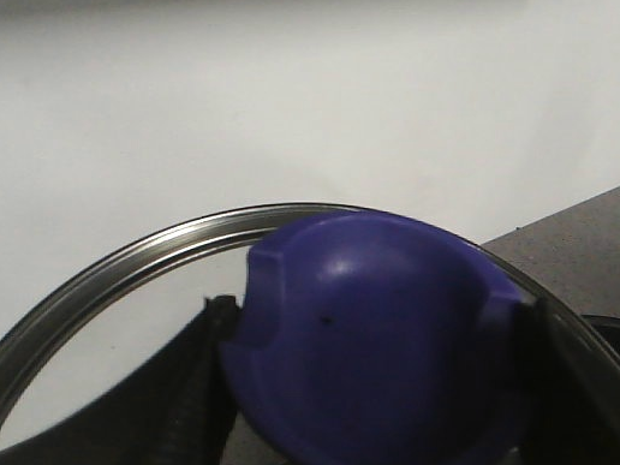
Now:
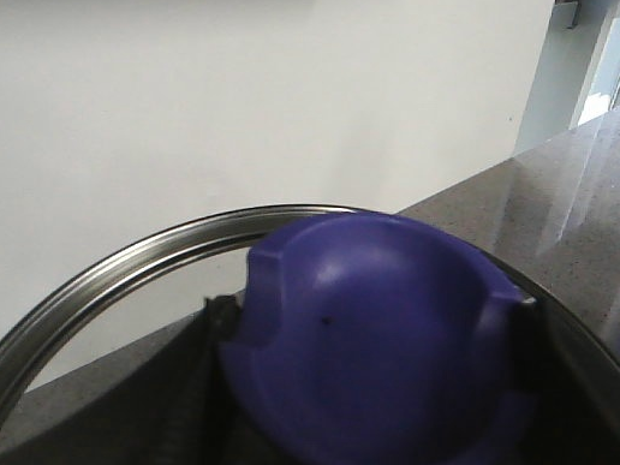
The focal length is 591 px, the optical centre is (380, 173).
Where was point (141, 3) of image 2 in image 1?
[394, 8]
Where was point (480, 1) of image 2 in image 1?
out of view
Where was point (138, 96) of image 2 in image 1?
[384, 87]
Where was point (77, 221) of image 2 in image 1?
[331, 190]
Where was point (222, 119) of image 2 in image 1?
[443, 107]
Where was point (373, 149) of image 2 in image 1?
[566, 137]
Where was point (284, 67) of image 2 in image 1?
[497, 60]
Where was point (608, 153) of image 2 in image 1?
out of view
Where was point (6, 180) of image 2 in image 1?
[290, 154]
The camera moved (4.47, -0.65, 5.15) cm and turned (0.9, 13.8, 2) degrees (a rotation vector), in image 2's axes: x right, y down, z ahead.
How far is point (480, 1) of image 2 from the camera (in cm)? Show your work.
Same point in image 1: out of view, so can't triangulate
Estimated depth ~ 60.3 cm
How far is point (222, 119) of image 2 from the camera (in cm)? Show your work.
Same point in image 1: (443, 107)
Lens distortion: small
With the camera's turn undone = (443, 107) rotated by (-0.9, -13.8, -2) degrees = (298, 117)
Disparity in x = 298 - 222 = 76 px
Pixels from centre = 298 - 380 = -82 px
Depth = (focal length * move right - pixels from centre * move ahead) / disparity = (591 * 4.47 - (-82) * 5.15) / 76 = (2641.77 - (-422.3)) / 76 = 3064.07 / 76 = 40.3 cm
